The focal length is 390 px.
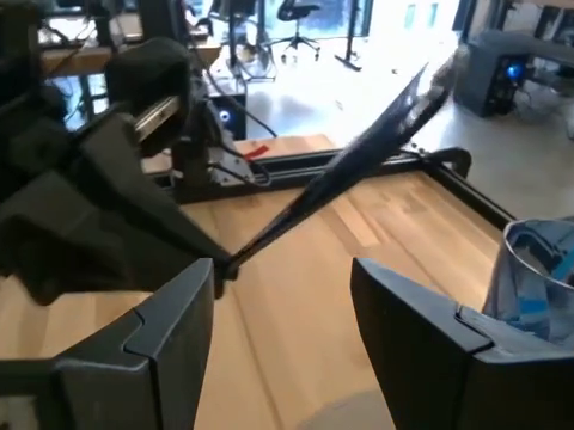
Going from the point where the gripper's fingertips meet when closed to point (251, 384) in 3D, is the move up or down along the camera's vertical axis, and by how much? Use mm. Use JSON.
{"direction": "down", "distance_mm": 123}

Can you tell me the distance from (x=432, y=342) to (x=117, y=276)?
120mm

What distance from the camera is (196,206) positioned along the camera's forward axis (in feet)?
1.77

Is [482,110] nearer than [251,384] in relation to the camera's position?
No

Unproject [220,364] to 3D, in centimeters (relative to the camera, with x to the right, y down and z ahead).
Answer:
(-5.8, 13.1, 33.7)

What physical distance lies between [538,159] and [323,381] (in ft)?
9.28

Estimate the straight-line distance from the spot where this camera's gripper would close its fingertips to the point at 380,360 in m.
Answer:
0.03

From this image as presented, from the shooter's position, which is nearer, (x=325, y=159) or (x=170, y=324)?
(x=170, y=324)

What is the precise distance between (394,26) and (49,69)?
160.95 inches

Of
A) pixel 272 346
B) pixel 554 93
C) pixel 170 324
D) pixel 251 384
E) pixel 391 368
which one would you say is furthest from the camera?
pixel 554 93

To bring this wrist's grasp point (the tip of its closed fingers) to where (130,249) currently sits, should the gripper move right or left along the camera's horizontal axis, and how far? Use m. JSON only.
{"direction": "left", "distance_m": 0.059}

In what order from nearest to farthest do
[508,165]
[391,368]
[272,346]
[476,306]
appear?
[391,368]
[272,346]
[476,306]
[508,165]

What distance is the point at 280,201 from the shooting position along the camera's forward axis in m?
0.56

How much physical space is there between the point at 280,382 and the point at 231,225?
9.07 inches

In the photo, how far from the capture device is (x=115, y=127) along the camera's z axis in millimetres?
154

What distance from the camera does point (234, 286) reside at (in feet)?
1.37

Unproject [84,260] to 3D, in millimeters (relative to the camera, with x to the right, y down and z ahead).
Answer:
(-81, 18, 150)

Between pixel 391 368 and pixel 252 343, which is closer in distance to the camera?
pixel 391 368

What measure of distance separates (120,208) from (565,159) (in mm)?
3116

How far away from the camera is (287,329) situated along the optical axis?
373mm

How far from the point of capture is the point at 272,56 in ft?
13.26

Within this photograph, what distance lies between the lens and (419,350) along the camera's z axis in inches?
3.15

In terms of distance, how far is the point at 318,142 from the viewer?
71.1 cm

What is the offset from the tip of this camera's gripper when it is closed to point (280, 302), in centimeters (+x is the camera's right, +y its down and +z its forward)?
(-0.9, 7.2, 29.1)

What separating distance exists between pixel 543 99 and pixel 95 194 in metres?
3.97

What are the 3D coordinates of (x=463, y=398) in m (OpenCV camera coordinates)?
(0.029, 0.031, 0.067)

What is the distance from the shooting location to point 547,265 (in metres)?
0.35
